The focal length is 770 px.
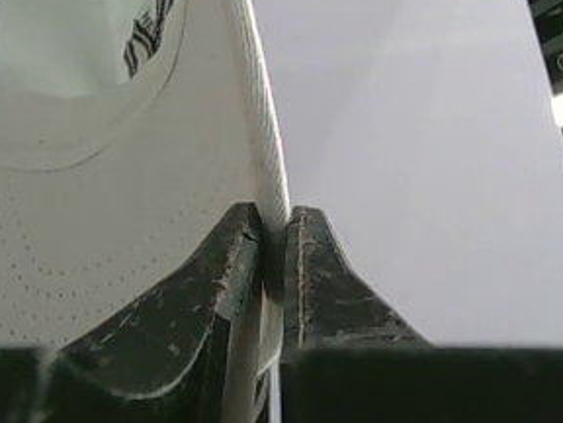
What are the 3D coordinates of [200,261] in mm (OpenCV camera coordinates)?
(-12, 7, 112)

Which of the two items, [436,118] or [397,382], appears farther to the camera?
[436,118]

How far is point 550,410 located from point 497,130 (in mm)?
876

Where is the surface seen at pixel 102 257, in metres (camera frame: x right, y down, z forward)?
(-0.045, 0.011, 0.197)

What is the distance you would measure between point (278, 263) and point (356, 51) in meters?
0.731

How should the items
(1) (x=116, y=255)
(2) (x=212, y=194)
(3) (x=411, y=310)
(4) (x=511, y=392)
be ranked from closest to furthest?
(4) (x=511, y=392) → (2) (x=212, y=194) → (1) (x=116, y=255) → (3) (x=411, y=310)

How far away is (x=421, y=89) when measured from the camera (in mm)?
852

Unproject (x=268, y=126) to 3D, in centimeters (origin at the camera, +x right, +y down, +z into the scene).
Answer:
(-0.2, -1.5, 13.4)

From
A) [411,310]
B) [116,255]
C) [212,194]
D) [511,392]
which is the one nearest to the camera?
[511,392]

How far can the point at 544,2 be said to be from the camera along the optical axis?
2557 mm

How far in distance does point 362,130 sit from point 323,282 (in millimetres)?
741

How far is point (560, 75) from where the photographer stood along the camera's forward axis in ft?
8.599

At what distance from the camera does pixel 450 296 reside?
0.838 metres

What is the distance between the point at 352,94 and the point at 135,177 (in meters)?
0.664

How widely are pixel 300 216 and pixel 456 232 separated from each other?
0.737 meters

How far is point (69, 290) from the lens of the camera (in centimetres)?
20.2

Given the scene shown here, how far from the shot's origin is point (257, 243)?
0.126 meters

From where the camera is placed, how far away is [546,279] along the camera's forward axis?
86.8cm

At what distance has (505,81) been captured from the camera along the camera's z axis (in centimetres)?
88.0

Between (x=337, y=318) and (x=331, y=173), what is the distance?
0.732m

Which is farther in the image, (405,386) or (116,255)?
(116,255)

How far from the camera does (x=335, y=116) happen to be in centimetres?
82.5

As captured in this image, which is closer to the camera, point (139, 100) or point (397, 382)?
point (397, 382)
